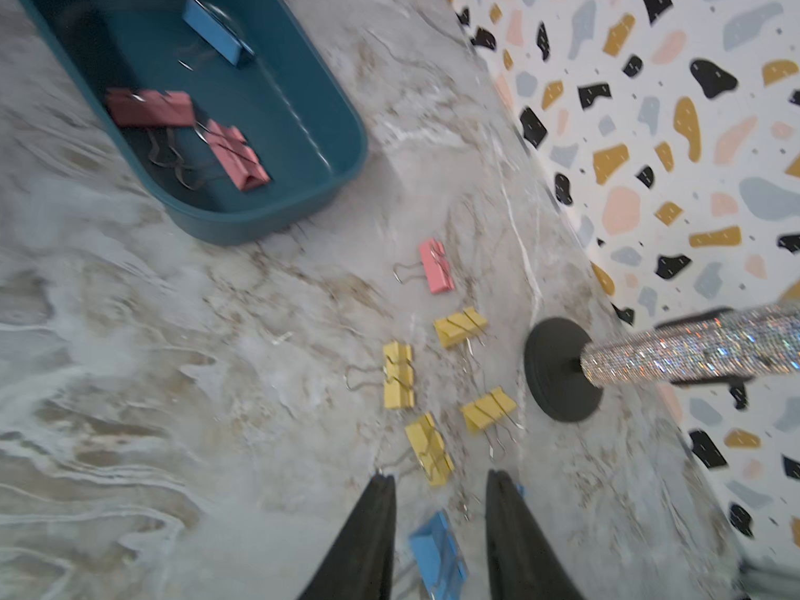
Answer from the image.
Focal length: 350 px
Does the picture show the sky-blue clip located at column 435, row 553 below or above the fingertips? The sky-blue clip located at column 435, row 553 appears below the fingertips in the picture.
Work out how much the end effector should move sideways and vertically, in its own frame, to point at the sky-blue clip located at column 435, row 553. The alignment correction needed for the sky-blue clip located at column 435, row 553 in the tool frame is 0.6 cm left and 19.7 cm down.
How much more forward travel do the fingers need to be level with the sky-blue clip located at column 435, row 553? 9.2 cm along the approach axis.
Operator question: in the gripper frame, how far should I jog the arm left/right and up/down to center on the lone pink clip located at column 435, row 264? The gripper should go 0.9 cm left and 5.1 cm down.
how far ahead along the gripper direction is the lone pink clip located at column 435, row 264 26.6 cm forward.
